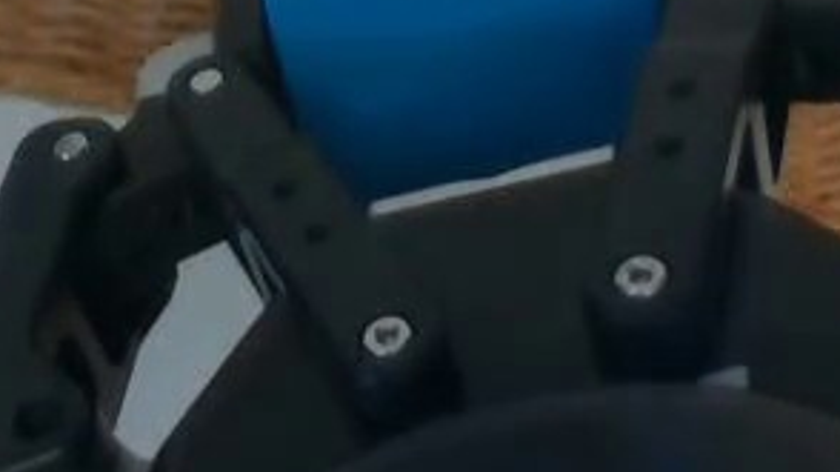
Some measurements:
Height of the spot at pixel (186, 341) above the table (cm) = 0.0
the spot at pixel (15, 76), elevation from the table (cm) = 5.7
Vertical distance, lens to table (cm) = 39.7
